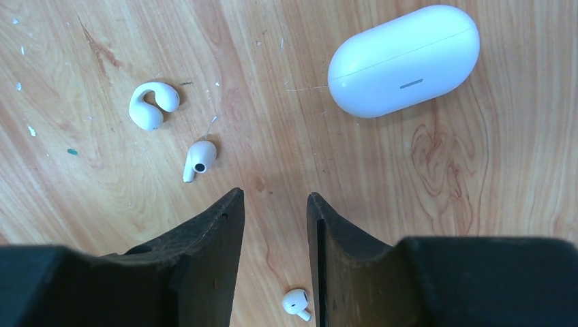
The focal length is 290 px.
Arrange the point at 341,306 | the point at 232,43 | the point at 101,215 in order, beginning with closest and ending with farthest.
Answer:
the point at 341,306 → the point at 232,43 → the point at 101,215

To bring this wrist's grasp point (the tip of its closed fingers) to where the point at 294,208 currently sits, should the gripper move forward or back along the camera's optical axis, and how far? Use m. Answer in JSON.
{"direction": "forward", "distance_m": 0.035}

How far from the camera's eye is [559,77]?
0.146 meters

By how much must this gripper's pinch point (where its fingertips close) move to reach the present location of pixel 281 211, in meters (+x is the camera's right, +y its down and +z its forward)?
(0.003, 0.014, 0.037)

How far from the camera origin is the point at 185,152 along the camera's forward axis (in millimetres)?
174

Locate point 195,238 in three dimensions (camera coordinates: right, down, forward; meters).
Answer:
(-0.027, 0.023, 0.088)

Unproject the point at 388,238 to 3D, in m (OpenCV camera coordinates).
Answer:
(0.067, 0.050, 0.189)

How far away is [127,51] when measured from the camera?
0.154 m

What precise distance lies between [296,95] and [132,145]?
0.337ft

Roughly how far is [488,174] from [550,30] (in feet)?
0.249

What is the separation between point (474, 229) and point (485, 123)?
0.070 m

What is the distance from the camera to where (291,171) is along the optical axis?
6.89 inches

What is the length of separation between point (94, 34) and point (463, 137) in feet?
0.676

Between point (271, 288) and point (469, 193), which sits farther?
point (271, 288)

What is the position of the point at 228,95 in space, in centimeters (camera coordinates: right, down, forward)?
(-3.1, -3.6, 16.0)

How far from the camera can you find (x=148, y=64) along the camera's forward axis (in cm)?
15.6

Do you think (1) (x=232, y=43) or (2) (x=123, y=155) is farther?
(2) (x=123, y=155)

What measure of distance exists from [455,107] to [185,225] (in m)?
0.145

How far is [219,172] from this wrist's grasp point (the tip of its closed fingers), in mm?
46

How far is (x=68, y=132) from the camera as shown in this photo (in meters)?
0.174

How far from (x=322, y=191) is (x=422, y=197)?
60mm

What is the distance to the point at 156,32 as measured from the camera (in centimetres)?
14.9

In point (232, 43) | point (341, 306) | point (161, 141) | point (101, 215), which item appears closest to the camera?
point (341, 306)

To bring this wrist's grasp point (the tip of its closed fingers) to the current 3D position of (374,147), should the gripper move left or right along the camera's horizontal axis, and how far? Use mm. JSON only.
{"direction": "right", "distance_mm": 56}

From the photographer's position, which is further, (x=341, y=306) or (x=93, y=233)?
(x=93, y=233)

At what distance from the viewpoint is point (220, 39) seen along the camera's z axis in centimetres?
14.9

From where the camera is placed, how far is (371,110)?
13.7 cm
